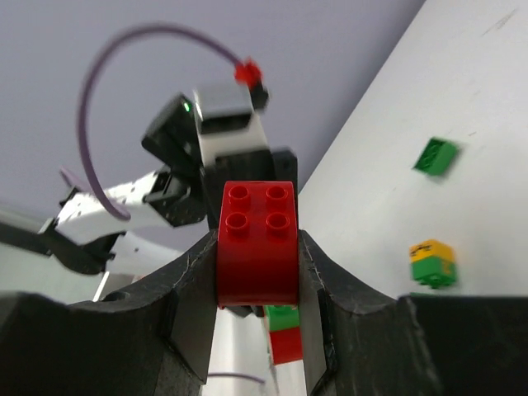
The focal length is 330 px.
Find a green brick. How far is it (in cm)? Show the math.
Pixel: (436, 156)
Edge pixels: (428, 174), (447, 140)
Apparent size = √((447 - 428)² + (174 - 140)²) = 39 px
Physical size ≈ 4.6 cm
Depth = focal length × physical size / apparent size = 330 × 4.6 / 39 = 38.9 cm
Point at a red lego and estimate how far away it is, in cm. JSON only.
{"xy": [257, 242], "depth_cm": 12.6}
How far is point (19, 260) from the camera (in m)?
2.343
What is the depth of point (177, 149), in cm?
33.1
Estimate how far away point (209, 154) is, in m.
0.268
